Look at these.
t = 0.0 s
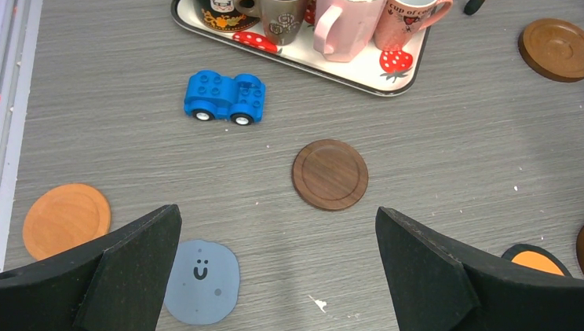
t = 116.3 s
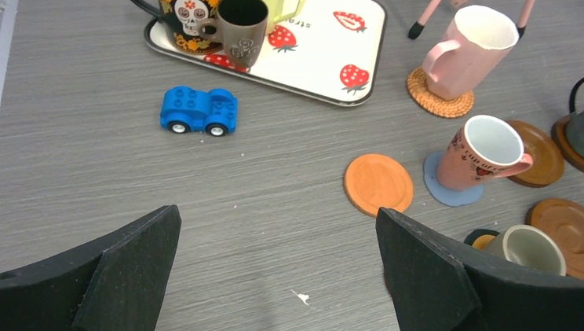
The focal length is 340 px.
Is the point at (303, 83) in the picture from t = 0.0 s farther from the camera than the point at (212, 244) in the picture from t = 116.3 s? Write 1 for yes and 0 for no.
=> 1
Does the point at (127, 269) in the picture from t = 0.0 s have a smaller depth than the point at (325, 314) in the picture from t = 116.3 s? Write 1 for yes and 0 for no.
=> 1
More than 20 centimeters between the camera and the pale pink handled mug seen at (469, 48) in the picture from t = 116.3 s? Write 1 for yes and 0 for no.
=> 1
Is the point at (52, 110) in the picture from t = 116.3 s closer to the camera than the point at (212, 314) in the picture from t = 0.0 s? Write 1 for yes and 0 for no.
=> 0
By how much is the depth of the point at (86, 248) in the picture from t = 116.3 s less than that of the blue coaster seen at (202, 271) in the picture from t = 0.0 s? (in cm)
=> 25.7 centimeters
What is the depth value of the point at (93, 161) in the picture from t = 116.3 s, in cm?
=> approximately 40.1 centimeters
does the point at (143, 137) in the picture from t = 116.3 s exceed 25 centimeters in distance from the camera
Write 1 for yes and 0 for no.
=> 1
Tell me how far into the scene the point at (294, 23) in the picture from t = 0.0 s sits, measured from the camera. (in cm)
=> approximately 43.6 centimeters
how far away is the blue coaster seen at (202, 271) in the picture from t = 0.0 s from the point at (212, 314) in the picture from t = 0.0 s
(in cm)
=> approximately 4.3 centimeters
